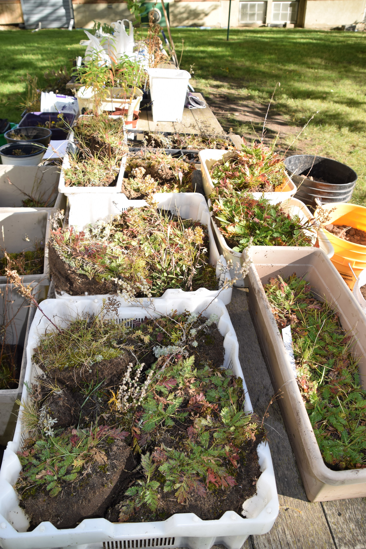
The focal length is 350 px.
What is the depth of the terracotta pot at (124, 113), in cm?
334.4
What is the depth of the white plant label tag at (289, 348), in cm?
158.1
